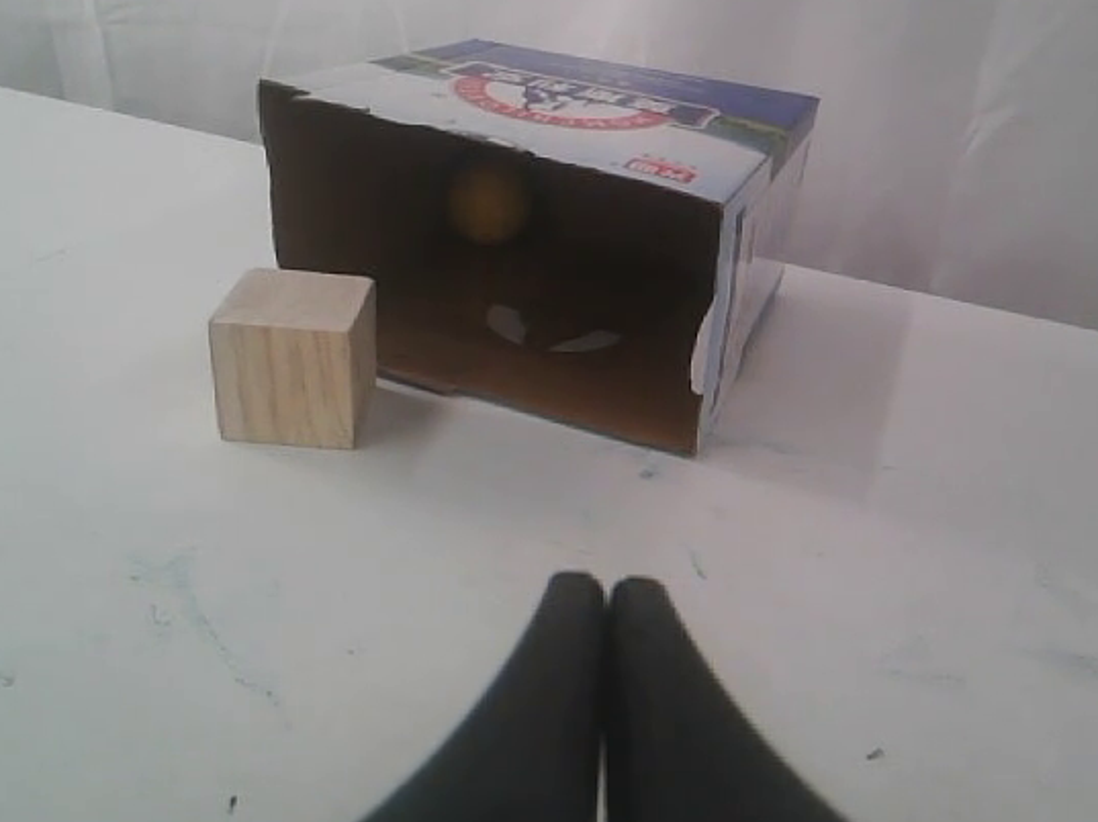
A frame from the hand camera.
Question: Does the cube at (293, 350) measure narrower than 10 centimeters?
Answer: yes

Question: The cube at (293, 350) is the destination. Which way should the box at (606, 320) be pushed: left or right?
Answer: left

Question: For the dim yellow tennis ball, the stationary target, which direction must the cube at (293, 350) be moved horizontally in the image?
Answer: right

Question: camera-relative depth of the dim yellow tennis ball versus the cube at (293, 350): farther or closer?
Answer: farther

